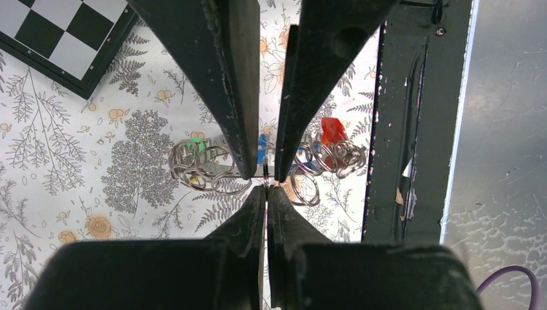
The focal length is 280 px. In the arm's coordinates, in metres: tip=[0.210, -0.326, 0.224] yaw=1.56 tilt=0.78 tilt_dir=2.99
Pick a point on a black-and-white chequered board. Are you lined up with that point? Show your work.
Black-and-white chequered board: pixel (65, 35)
Where the gripper would land if lowered vertically: (251, 156)
Gap right in the picture ≈ -0.195 m
Gap up in the picture ≈ 0.133 m
Picture right, in the arm's axes = (cos(yaw), sin(yaw)) = (cos(1.56), sin(1.56)) = (0.011, 1.000)
Picture up, in the arm's axes = (-sin(yaw), cos(yaw)) = (-1.000, 0.011)
Move = gap right · picture right + gap up · picture up = -0.195 · (0.011, 1.000) + 0.133 · (-1.000, 0.011) = (-0.135, -0.194) m
New position = tip + move = (0.210, -0.326) + (-0.135, -0.194) = (0.075, -0.520) m
Length of the move = √((-0.135)² + (-0.194)²) = 0.236 m
Lined up (within 0.02 m)? 0.236 ≥ 0.02, so no
